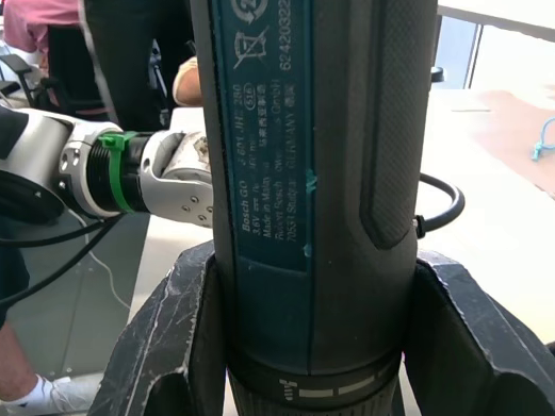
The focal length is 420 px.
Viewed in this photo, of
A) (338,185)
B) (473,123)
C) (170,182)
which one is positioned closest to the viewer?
(338,185)

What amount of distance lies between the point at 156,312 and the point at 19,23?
1.450 m

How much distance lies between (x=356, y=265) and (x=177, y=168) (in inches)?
7.98

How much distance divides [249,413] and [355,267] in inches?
1.70

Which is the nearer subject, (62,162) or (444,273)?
(444,273)

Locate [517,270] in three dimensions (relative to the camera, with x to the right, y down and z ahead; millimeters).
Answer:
(179, 47, 309)

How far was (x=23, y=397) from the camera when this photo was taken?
2.901 ft

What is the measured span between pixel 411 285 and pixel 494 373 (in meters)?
0.023

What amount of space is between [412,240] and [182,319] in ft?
0.131

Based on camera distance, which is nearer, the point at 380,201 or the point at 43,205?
the point at 380,201

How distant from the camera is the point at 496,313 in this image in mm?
65

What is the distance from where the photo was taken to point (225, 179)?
6.5cm

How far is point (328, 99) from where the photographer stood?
0.057m

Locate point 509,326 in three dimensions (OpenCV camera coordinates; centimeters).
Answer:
(3.5, 1.8, 6.3)

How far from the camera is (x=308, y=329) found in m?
0.070

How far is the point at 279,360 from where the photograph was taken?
0.244ft

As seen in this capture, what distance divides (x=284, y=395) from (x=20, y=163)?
10.22 inches

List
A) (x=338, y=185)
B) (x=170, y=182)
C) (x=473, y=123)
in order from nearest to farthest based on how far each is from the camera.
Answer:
(x=338, y=185)
(x=170, y=182)
(x=473, y=123)

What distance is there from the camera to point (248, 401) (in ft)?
0.279

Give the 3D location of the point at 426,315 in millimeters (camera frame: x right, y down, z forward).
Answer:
(27, 19, 75)

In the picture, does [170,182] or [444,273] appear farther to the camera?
[170,182]

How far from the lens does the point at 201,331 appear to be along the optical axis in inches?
2.51

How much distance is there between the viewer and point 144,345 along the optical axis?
0.062m
